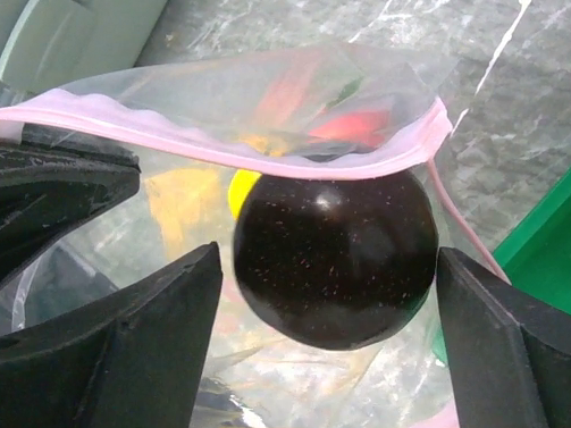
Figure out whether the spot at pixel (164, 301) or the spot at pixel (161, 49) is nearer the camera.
The spot at pixel (164, 301)
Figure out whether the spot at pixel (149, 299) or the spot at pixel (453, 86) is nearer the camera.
The spot at pixel (149, 299)
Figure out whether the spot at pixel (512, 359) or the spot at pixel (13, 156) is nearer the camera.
The spot at pixel (512, 359)
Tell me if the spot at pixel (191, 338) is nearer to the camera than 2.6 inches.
No
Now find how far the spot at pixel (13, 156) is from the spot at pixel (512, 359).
4.7 inches
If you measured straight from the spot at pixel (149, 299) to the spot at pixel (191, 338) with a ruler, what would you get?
1.1 inches
